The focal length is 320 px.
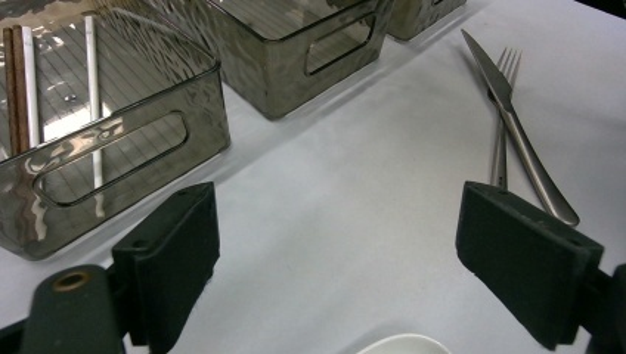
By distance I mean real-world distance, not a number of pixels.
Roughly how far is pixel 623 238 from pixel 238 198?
284 millimetres

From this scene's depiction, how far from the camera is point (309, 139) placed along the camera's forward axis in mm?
267

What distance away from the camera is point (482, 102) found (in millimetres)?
310

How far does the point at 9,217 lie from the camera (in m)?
0.160

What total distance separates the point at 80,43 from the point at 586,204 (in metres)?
0.475

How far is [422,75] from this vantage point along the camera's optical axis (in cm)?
32.7

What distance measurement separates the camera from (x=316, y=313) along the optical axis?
0.623 feet

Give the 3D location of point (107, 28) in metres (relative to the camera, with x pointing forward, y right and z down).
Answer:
(0.326, -0.211, -0.152)

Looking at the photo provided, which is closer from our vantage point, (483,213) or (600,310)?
(600,310)

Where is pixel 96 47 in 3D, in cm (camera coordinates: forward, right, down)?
(31.0, -21.1, -12.6)

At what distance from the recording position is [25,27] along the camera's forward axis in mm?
315

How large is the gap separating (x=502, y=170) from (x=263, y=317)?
217 millimetres

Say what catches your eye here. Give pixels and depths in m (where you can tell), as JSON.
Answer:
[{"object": "white spoon", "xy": [402, 345]}, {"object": "steel fork", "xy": [501, 157], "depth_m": 0.267}]

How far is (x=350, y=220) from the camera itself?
22.7cm

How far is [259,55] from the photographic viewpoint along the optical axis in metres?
0.227

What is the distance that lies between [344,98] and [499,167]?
145mm

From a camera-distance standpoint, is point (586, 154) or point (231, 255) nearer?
point (231, 255)
